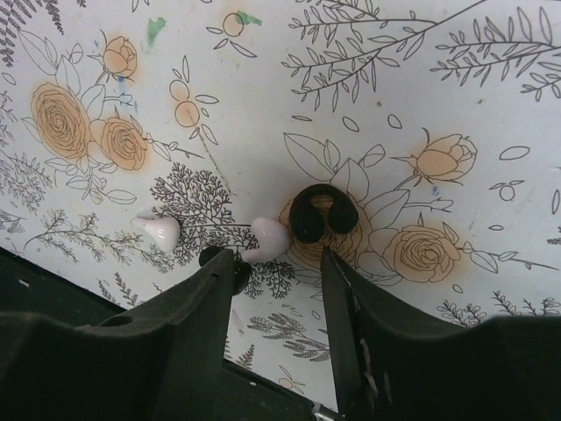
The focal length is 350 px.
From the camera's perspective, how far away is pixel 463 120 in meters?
0.114

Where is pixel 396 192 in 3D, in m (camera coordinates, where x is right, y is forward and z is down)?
(0.044, 0.131, -0.008)

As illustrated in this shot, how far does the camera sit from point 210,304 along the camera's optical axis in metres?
0.102

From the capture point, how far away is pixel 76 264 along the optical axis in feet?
0.738

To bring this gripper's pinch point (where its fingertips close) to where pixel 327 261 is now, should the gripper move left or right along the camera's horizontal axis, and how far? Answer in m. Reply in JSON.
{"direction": "right", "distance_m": 0.020}

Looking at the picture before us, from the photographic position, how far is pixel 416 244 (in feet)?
0.448

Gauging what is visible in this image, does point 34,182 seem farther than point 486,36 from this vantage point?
Yes

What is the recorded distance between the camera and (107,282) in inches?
8.71

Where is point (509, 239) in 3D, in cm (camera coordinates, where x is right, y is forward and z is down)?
(8.3, 12.3, 0.9)

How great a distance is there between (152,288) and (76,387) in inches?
6.83

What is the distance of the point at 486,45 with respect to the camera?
0.339ft

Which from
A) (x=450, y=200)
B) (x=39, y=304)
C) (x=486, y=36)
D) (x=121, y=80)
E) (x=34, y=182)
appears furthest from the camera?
(x=39, y=304)

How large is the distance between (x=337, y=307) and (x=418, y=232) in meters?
0.048

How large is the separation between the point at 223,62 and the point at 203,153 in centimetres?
4.0

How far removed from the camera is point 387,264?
0.145m

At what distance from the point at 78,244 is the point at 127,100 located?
0.354ft

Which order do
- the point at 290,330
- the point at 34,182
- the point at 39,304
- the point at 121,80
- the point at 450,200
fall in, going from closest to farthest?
1. the point at 450,200
2. the point at 121,80
3. the point at 290,330
4. the point at 34,182
5. the point at 39,304

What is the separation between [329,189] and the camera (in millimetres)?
137

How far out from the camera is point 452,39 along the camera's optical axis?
0.106m

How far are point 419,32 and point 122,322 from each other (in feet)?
0.385

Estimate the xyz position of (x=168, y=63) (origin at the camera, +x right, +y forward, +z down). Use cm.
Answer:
(-4.7, 14.3, -6.3)

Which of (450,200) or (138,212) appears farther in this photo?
(138,212)

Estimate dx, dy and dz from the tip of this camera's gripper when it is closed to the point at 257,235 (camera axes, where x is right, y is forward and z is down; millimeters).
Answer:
(-9, 7, -10)

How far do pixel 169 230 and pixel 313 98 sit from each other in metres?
0.093

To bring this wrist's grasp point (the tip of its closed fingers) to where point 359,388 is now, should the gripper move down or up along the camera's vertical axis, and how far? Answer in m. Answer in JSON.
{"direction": "down", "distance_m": 0.022}

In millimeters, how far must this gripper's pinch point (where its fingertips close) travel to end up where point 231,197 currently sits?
36
